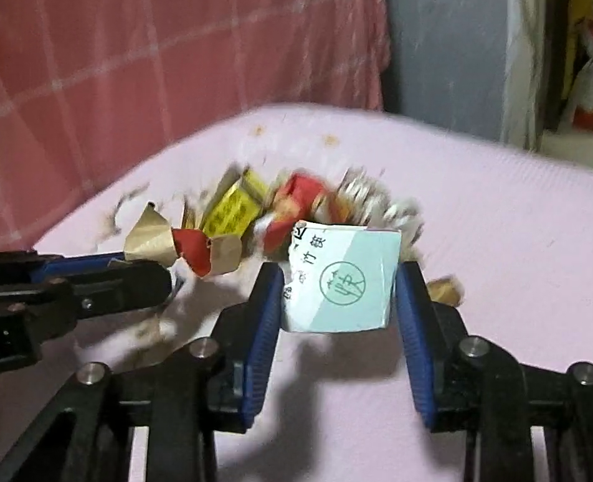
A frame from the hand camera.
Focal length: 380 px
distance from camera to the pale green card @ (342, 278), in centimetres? Its depth is about 11.9 cm.
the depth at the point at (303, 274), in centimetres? The point at (303, 274) sits about 11.8 cm away.
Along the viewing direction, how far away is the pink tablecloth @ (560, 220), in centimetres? 18.8 cm.
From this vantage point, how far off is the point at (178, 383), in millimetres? I'd estimate 72 mm.
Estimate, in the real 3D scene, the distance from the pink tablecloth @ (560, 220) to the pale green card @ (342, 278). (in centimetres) I get 15.7 cm.
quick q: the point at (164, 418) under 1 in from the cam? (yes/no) no
